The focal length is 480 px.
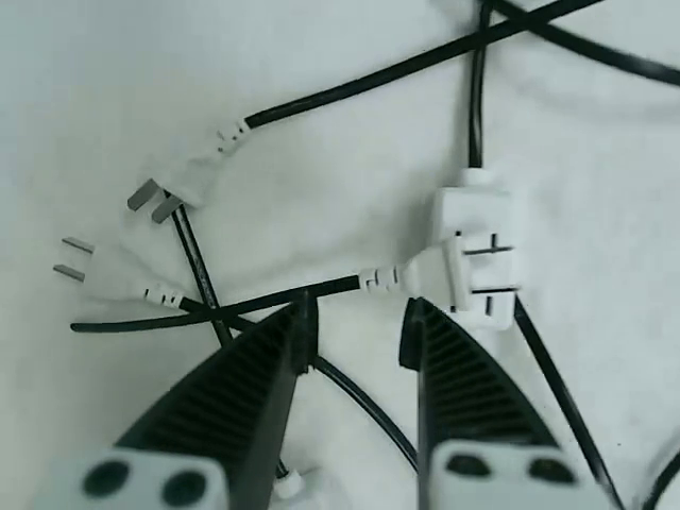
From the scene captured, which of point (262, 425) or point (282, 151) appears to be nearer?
point (262, 425)

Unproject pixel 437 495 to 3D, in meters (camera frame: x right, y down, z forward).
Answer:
(0.013, 0.035, 0.070)

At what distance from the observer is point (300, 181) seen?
0.605 feet

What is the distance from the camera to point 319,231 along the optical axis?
186 millimetres

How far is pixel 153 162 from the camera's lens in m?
0.189

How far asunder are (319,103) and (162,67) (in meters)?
0.063

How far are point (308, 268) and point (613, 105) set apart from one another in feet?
0.411

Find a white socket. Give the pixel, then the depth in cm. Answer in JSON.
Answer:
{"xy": [473, 250], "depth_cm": 16.0}

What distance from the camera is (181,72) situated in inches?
7.22

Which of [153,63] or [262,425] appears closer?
[262,425]

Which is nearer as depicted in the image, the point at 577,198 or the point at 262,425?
the point at 262,425

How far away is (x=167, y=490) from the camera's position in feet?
0.232

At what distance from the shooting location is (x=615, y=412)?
7.26 inches

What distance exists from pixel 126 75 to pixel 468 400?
0.173 meters

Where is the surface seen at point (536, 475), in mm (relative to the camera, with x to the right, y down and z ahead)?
(29, 34, 74)

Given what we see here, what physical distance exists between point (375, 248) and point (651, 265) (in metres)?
0.101

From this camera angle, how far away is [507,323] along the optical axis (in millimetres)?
164

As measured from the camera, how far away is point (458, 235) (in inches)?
6.30

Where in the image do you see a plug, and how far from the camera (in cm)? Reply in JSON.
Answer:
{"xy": [425, 274], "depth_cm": 16.4}
